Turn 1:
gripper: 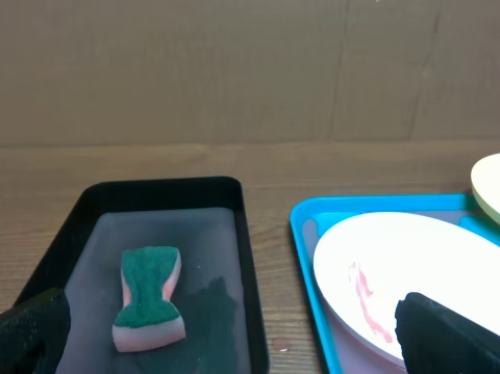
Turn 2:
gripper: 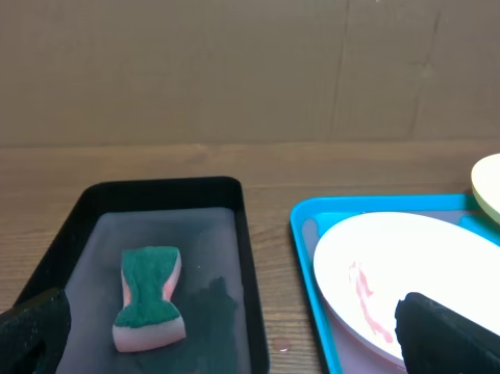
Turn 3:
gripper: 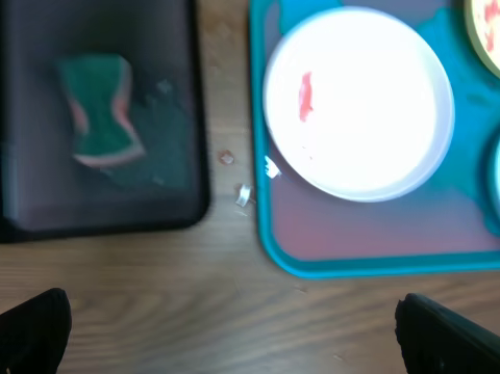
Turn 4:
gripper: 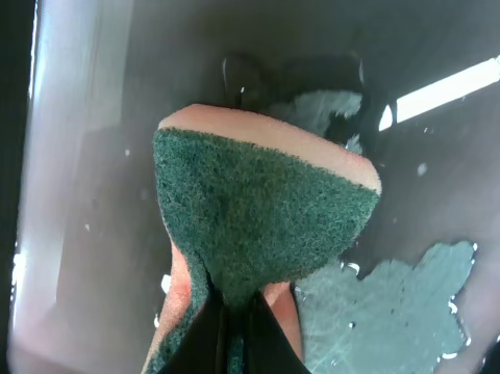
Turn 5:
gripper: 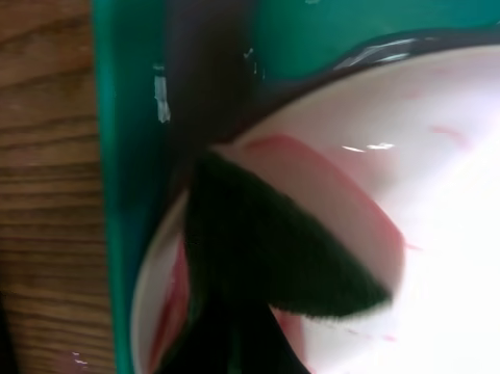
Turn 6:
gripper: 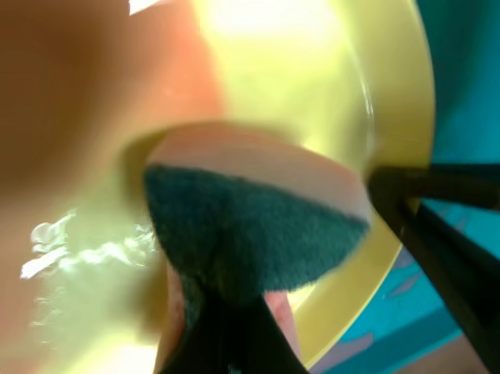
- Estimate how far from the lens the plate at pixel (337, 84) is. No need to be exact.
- 5 in
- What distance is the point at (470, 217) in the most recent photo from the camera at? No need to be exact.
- 8 in
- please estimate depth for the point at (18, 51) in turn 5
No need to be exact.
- 4 in
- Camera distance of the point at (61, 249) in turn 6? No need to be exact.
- 4 in
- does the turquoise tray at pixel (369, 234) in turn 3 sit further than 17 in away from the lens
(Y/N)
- N
